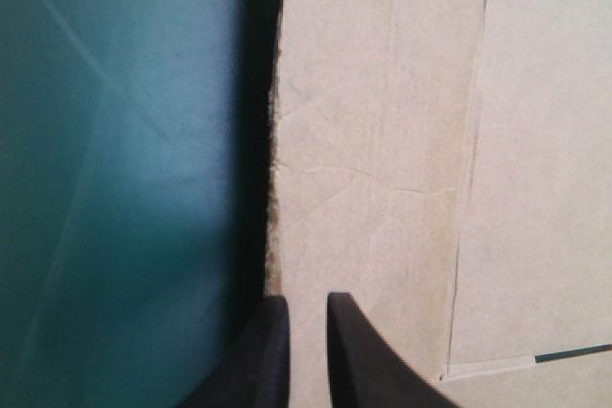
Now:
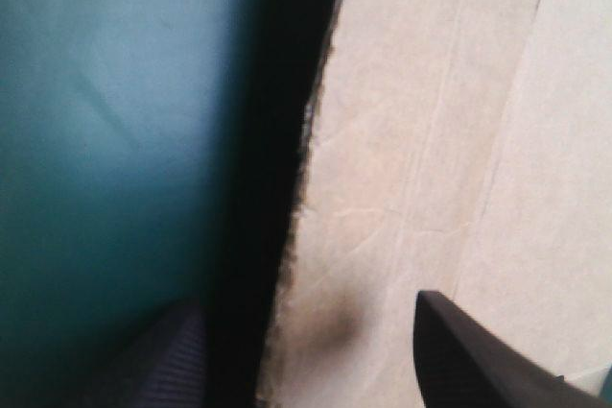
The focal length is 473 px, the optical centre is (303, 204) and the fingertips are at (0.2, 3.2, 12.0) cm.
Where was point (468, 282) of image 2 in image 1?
[470, 244]
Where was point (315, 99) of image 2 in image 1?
[274, 87]
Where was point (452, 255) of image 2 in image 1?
[438, 214]
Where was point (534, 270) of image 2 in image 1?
[543, 234]
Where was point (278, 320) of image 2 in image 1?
[271, 247]
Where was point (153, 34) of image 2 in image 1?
[171, 63]
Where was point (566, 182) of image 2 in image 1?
[560, 153]
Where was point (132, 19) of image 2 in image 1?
[155, 56]
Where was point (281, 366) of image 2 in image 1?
[279, 282]
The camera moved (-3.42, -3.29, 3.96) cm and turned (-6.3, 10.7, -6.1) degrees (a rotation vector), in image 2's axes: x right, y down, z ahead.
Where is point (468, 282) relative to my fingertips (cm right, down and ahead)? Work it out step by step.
Match in image 1: (470, 244)
Lens distortion: small
Without the rotation = (470, 244) rotated by (6.3, -10.7, 6.1) degrees = (373, 203)
Disparity in x = 373 - 468 = -95 px
Pixels from centre = 373 - 303 = 70 px
Depth = (focal length × move right - pixels from centre × move ahead) / disparity = (473 × (-3.42) - 70 × 3.96) / (-95) = (-1617.66 - 277.2) / (-95) = -1894.86 / (-95) = 19.9 cm
Right of the camera = (x - centre x) × depth / focal length = (468 - 303) × 19.9 / 473 = 6.9 cm
Down from the camera = (y - centre y) × depth / focal length = (282 - 204) × 19.9 / 473 = 3.3 cm
From the fingertips = (right, down, depth) - fingertips = (6.9, 3.3, 19.9) - (0.2, 3.2, 12.0) = (6.7, 0.1, 7.9) cm
Is that point where the fingertips would close? no
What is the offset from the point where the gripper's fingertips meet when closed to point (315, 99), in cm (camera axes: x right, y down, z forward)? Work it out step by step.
Match in image 1: (274, 87)
Lens distortion: small
Without the rotation = (274, 87) rotated by (6.3, -10.7, 6.1) degrees = (197, 18)
Disparity in x = 197 - 315 = -118 px
Pixels from centre = 197 - 303 = -106 px
Depth = (focal length × move right - pixels from centre × move ahead) / disparity = (473 × (-3.42) - (-106) × 3.96) / (-118) = (-1617.66 - (-419.76)) / (-118) = -1197.9 / (-118) = 10.2 cm
Right of the camera = (x - centre x) × depth / focal length = (315 - 303) × 10.2 / 473 = 0.3 cm
Down from the camera = (y - centre y) × depth / focal length = (99 - 204) × 10.2 / 473 = -2.3 cm
From the fingertips = (right, down, depth) - fingertips = (0.3, -2.3, 10.2) - (0.2, 3.2, 12.0) = (0.1, -5.5, -1.8) cm
Is that point where the fingertips would close? no
